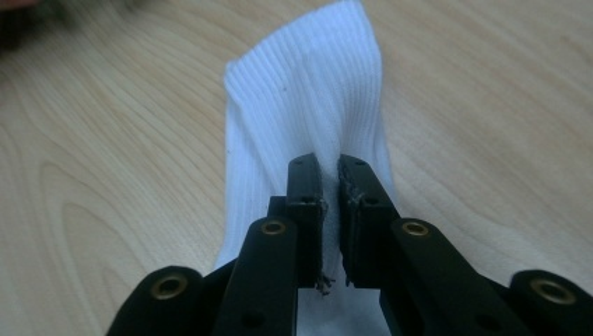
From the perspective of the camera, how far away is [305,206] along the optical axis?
7.6 centimetres

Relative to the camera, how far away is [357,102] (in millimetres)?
120

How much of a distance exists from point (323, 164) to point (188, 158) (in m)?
0.074

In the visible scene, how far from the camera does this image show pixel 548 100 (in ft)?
0.447

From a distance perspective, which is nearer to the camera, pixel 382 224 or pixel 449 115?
pixel 382 224

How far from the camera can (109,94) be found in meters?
0.164

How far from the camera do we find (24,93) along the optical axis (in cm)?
17.1

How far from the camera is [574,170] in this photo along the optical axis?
12.5 centimetres

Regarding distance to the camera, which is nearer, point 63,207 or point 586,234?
point 586,234

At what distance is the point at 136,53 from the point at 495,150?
19.1 centimetres

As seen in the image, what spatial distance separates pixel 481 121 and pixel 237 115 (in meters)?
0.111

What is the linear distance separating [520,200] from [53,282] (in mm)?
200

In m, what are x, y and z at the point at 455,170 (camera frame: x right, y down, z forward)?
(0.068, 0.001, 0.130)

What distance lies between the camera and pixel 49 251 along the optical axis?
0.446ft

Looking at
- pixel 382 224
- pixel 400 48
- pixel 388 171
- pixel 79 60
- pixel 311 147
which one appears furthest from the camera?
pixel 79 60

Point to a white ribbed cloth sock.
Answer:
(308, 91)

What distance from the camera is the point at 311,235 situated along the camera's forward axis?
7.8 centimetres

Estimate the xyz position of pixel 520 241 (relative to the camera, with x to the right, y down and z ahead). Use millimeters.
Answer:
(87, 29, 117)
